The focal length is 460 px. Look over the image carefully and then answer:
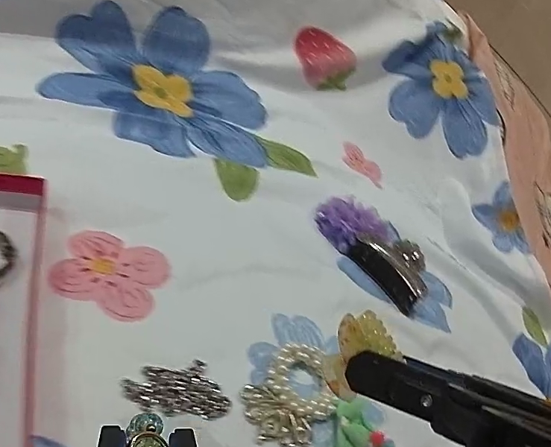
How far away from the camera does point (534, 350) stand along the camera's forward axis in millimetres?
591

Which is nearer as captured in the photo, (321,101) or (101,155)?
(101,155)

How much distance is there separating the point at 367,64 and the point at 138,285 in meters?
0.583

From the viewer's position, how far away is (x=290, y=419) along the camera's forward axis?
0.262 m

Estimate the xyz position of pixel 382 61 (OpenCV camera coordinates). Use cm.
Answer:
(19.1, -27.5, 73.3)

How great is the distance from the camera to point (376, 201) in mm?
612

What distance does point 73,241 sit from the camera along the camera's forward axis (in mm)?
294

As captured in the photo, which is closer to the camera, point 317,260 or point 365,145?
point 317,260

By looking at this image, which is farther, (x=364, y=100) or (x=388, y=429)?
(x=364, y=100)

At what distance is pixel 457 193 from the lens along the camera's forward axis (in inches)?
29.21

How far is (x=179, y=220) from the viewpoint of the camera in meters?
0.358

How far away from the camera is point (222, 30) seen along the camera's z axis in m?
0.587

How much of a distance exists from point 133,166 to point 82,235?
0.327 ft

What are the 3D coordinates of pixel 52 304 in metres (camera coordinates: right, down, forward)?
(-0.131, 0.046, 0.246)

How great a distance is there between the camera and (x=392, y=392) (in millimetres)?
181

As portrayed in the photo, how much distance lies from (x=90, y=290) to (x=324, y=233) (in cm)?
26.6

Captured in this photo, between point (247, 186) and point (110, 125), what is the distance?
0.466 ft

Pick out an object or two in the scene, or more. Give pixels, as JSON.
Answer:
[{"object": "silver chain", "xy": [178, 391]}]
